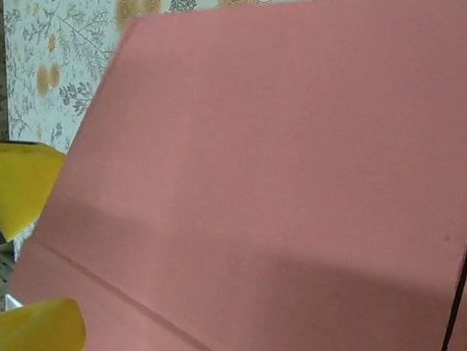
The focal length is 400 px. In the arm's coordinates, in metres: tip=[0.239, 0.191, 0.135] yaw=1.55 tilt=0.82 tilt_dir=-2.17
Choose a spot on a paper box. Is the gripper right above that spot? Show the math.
Paper box: at (273, 225)
Going straight down, the gripper lands at: (326, 292)
Error right in the image ≈ -0.021 m
Error up in the image ≈ 0.016 m
Image right, in the arm's axes = (cos(yaw), sin(yaw)) = (cos(1.55), sin(1.55)) = (0.021, 1.000)
Image up, in the arm's axes = (-sin(yaw), cos(yaw)) = (-1.000, 0.021)
Move = error right * image right + error up * image up = -0.021 * (0.021, 1.000) + 0.016 * (-1.000, 0.021) = (-0.016, -0.021) m
New position = tip + move = (0.239, 0.191) + (-0.016, -0.021) = (0.223, 0.170) m
Distance to move = sqrt((-0.016)^2 + (-0.021)^2) = 0.026 m
Lined up (within 0.02 m)? 0.026 >= 0.02, so no
